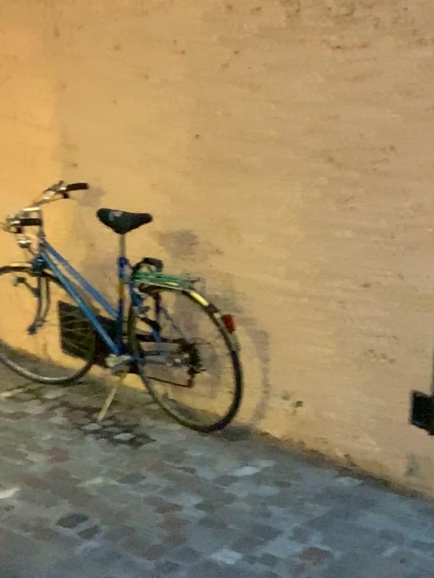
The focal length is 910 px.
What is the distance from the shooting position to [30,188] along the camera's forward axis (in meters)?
4.94

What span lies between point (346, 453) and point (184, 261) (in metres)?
1.17

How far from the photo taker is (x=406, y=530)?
114 inches

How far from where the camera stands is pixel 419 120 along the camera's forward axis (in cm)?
294

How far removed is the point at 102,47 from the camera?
4.26 metres

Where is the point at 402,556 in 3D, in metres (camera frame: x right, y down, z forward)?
(0.56, 0.82, 2.71)

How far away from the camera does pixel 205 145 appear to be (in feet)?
12.5

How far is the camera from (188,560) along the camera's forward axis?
8.96ft

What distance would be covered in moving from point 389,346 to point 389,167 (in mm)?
626

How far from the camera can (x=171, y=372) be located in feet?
13.9

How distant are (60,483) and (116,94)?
71.4 inches

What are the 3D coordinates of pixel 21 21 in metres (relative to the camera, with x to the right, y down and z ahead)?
(-0.97, -1.33, 4.74)

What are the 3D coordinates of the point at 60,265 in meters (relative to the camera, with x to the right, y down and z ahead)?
(-0.74, -0.11, 4.41)

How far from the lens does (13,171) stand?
16.5ft

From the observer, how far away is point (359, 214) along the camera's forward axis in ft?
10.5
